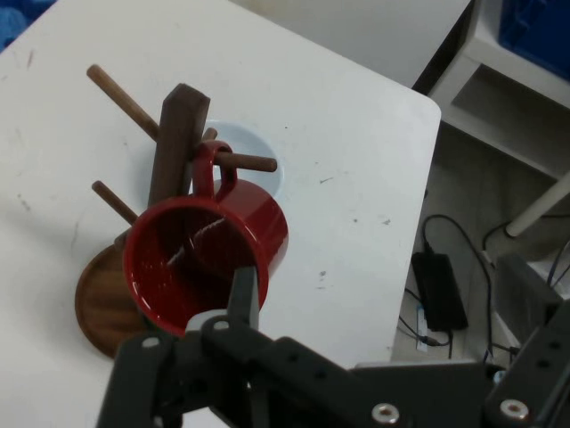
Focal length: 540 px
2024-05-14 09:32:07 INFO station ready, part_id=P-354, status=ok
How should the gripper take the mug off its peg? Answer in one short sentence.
Grip it gently but firmly and slide it along the peg towards the free end until the handle is clear.
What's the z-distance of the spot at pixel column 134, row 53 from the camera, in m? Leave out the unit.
0.752
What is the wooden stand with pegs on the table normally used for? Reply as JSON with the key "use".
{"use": "hanging mugs or cups by their handles"}
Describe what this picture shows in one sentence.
A dark gripper reaches towards a red mug hanging on a wooden peg stand, on a white table with a pale round dish behind it.
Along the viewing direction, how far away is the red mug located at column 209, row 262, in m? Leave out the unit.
0.437
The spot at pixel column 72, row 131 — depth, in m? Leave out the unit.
0.656
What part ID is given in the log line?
P-354
